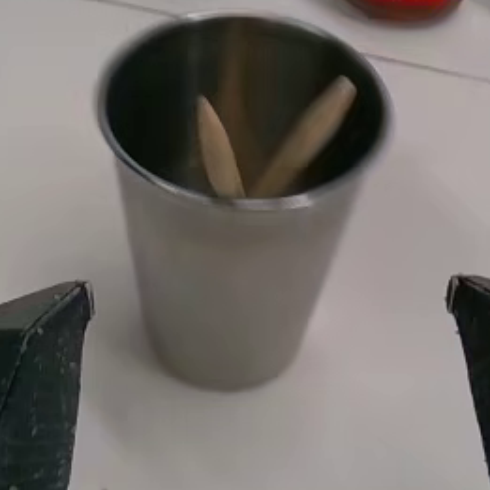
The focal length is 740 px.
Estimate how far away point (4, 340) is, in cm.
7.5
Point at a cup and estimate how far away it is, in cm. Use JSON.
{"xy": [229, 271], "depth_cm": 16.5}
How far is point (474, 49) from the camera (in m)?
0.322
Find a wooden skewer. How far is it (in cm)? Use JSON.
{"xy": [316, 126], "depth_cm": 18.0}
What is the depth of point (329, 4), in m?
0.337
